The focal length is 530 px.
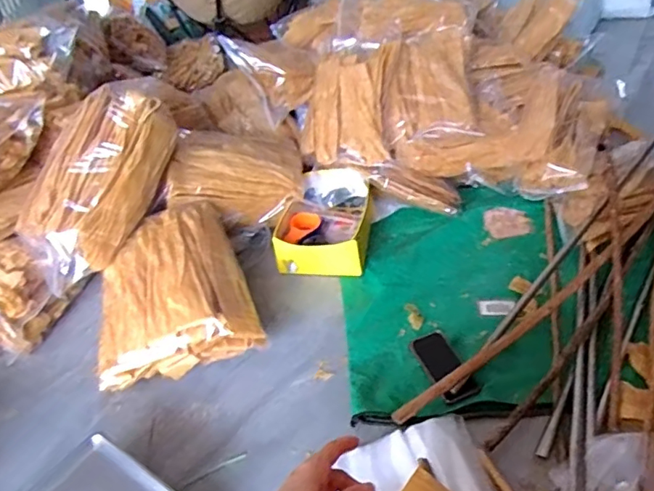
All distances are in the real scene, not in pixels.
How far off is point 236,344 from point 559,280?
0.727 m

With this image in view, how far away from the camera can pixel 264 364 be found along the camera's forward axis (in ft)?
3.661

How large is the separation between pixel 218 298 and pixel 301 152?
1.878ft

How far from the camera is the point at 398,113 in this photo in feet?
4.818

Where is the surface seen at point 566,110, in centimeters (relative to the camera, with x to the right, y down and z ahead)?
(62.6, -35.2, 137.7)

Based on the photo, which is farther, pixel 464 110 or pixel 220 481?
pixel 464 110

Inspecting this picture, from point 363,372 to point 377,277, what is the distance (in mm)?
286

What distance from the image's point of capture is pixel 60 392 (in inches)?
44.64

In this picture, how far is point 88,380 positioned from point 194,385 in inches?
8.74

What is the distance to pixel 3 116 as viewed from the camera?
125.8 centimetres

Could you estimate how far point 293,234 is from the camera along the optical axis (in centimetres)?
137.8

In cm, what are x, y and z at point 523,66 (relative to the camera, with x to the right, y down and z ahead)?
(58.8, -53.5, 157.4)

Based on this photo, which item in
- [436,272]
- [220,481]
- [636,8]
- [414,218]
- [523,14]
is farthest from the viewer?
[636,8]

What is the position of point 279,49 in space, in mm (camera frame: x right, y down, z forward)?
(-150, -623, 1672)

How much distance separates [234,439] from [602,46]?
8.034 feet

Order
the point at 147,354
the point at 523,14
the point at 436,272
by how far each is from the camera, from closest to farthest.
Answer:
the point at 147,354 → the point at 436,272 → the point at 523,14

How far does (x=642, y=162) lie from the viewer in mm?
1294

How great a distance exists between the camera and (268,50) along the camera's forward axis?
1.665 m

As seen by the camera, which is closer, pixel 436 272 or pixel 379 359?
pixel 379 359

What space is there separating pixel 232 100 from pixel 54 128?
0.543 m

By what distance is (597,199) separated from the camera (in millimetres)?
1254

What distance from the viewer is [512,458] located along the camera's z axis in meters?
0.913
